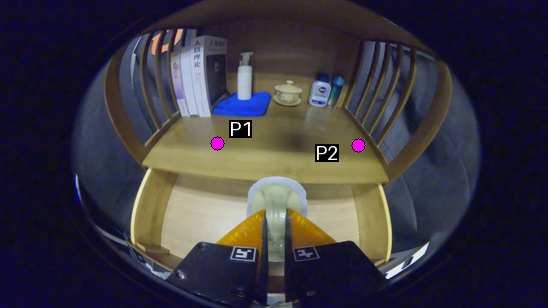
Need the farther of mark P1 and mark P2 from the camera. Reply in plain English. Ranking mark P1 and mark P2 by depth, the farther comes out as mark P2.
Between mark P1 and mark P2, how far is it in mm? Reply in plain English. The Euclidean distance from mark P2 to mark P1 measures 310 mm.
